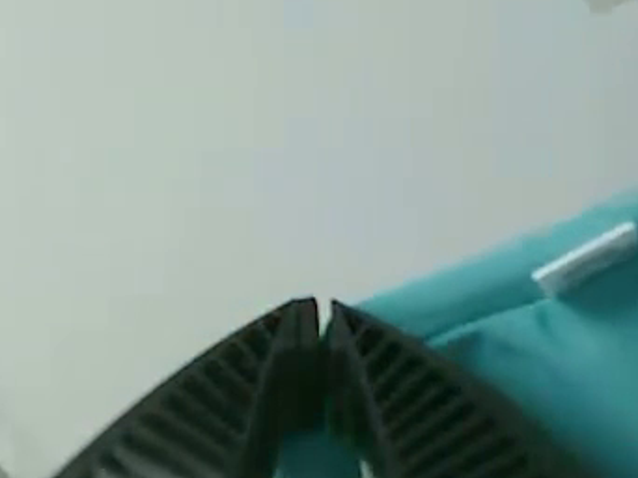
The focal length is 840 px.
camera range to the surface at column 549, row 208 (cm) = 56.3
camera range to the surface at column 392, row 182 (cm) = 56.6
camera range to the surface at column 394, row 118 (cm) = 55.4
camera range to the surface at column 353, row 40 (cm) = 54.1
